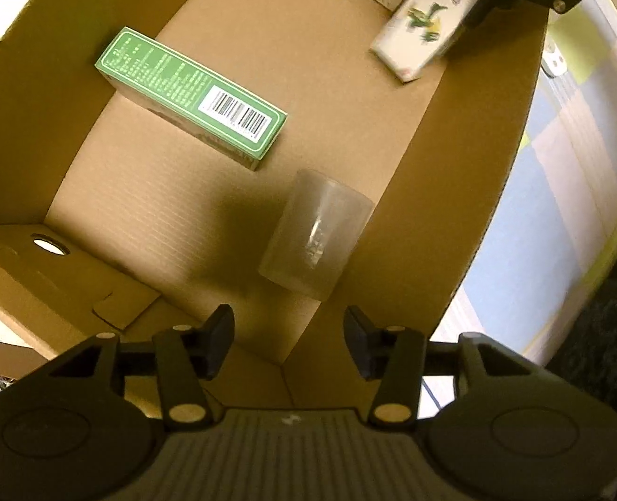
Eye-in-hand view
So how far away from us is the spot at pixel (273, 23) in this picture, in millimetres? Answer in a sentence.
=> In camera coordinates, the spot at pixel (273, 23) has a depth of 224 millimetres.
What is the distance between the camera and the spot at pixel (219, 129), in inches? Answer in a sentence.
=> The depth of the spot at pixel (219, 129) is 6.8 inches.
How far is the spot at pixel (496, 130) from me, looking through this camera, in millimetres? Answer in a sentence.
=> The estimated depth of the spot at pixel (496, 130) from the camera is 147 millimetres.
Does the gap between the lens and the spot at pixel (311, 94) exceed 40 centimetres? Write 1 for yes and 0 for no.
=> 0
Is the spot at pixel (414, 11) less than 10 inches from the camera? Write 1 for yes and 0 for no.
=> 1
